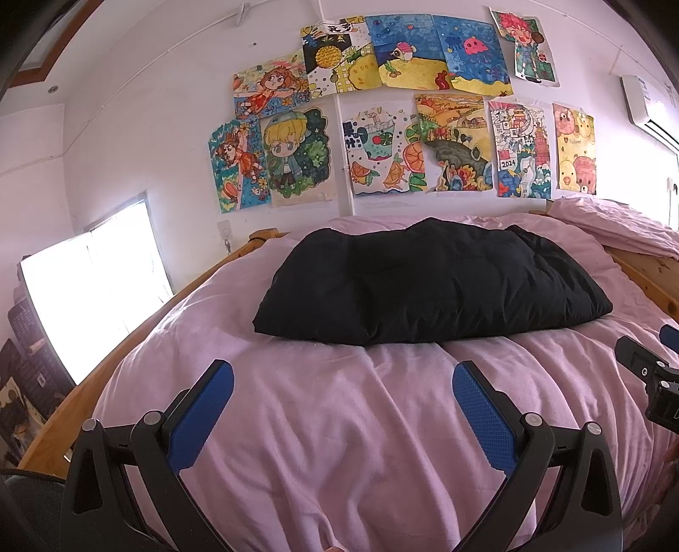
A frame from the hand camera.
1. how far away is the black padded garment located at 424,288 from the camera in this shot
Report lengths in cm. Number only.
27.8
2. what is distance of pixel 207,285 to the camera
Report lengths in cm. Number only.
41.8
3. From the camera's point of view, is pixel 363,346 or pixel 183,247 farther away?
pixel 183,247
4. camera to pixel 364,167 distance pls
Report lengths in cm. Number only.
81.0
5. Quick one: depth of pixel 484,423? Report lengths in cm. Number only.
7.4
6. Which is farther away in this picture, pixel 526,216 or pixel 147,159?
pixel 147,159
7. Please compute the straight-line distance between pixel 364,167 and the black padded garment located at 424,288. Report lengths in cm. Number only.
66.7
